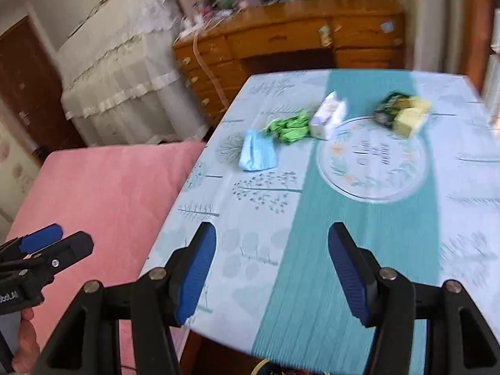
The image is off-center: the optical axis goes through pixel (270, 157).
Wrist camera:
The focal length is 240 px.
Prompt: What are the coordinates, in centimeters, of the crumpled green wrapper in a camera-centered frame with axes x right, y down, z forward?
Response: (3.3, -6.6, 44.3)

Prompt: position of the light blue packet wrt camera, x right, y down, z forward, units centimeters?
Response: (-2.6, -2.4, 45.1)

